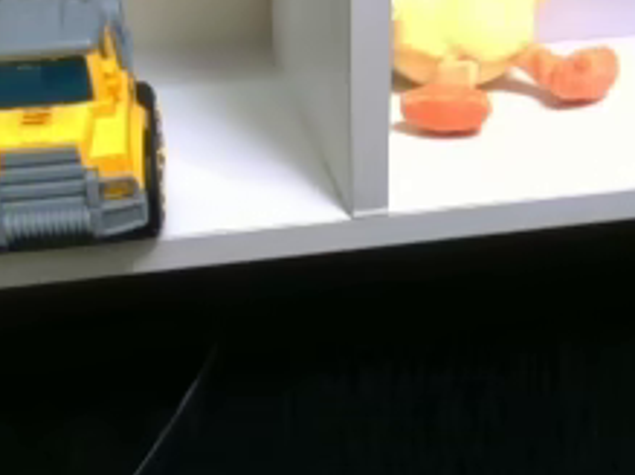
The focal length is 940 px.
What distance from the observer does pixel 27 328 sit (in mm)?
425

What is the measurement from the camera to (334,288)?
0.447m

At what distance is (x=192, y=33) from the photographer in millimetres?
454

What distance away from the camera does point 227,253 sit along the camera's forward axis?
11.79 inches

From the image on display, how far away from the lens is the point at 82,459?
34.6cm

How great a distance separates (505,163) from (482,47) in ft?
0.196

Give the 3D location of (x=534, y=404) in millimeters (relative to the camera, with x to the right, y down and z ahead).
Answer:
(86, 66, 369)

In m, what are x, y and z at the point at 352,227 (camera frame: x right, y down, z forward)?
(0.011, -0.003, 0.305)

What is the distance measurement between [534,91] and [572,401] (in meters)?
0.127

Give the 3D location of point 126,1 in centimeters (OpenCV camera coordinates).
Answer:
(-8.9, -10.9, 44.3)

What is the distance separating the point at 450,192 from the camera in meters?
0.316

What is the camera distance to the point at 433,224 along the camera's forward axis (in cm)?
30.9

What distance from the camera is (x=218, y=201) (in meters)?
0.314

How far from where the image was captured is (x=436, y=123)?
0.355 m
